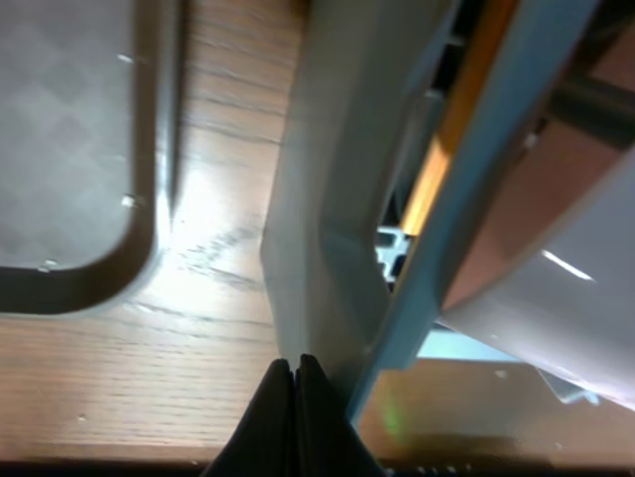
Report the point-to-point distance between pixel 241,37 and pixel 430,371.
(A) 19.7 centimetres
(B) 43.0 centimetres
Answer: A
how far away is pixel 430,371 from the camera in this shot
(A) 14.1 centimetres
(B) 42.4 centimetres
(C) 8.1 centimetres
(D) 24.4 centimetres
Answer: D
Of the two, pixel 224,365 and pixel 275,449, which is closest to the camera?
(A) pixel 224,365
(B) pixel 275,449
Answer: B
For this image, determine the depth of pixel 148,215.
(A) 159.8 centimetres
(B) 16.0 centimetres
(C) 74.3 centimetres
(D) 34.5 centimetres
Answer: B
How far does the camera sit from pixel 148,415?
(A) 22.8 centimetres
(B) 3.1 centimetres
(C) 11.7 centimetres
(D) 6.0 centimetres
Answer: A
